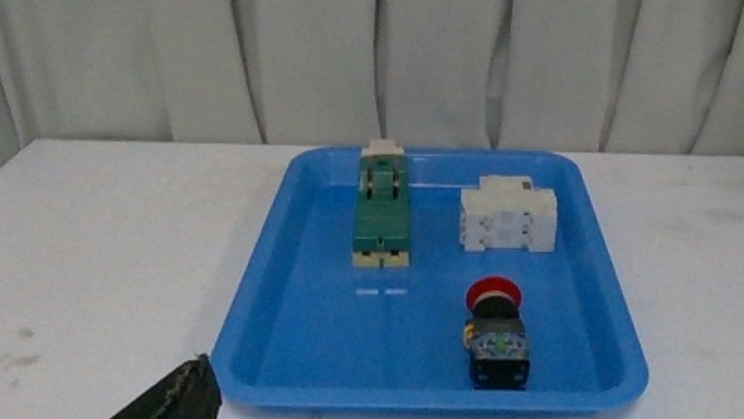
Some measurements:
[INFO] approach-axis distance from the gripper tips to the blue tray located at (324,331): 321 millimetres
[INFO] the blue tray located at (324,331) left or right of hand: left
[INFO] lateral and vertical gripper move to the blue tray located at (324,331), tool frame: left by 86 millimetres; down by 255 millimetres
